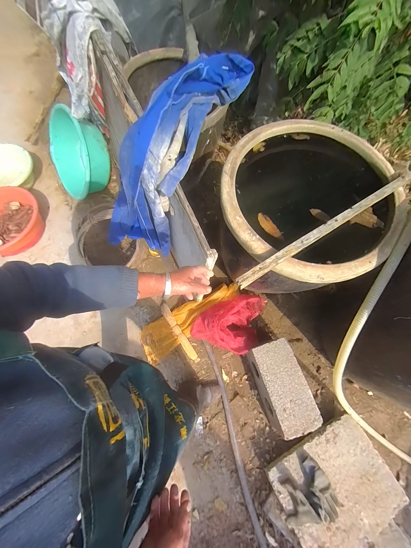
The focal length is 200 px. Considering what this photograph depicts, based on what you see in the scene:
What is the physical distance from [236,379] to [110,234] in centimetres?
110.7

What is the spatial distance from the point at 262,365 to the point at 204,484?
2.175 ft

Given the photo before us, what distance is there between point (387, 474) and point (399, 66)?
1.830m

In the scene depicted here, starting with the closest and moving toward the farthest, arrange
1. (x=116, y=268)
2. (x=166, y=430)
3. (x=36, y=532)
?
(x=36, y=532), (x=116, y=268), (x=166, y=430)

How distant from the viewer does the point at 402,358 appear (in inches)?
25.08

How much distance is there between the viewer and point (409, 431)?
3.537ft

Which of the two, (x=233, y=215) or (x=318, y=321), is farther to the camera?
(x=318, y=321)

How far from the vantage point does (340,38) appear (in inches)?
33.01

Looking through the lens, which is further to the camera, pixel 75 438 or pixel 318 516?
pixel 318 516

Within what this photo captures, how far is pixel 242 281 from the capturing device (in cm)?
53.3

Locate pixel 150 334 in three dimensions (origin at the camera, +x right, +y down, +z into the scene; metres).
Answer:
(-0.325, 0.358, 1.171)

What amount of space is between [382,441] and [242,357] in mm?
798

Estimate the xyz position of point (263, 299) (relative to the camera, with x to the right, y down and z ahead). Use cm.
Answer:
(35.6, 15.9, 123.1)

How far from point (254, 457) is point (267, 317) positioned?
72.3 cm

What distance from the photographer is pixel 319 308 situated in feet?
4.215

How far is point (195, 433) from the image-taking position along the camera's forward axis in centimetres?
104.8

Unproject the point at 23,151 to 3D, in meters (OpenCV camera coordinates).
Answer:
(-1.353, -0.909, 1.485)

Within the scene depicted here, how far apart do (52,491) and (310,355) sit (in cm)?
131.8

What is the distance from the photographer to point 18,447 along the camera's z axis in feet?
0.477

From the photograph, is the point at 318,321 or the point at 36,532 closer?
the point at 36,532

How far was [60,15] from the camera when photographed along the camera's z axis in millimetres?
789

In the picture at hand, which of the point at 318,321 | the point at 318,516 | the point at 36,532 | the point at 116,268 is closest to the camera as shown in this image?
the point at 36,532

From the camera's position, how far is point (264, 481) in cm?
98.7
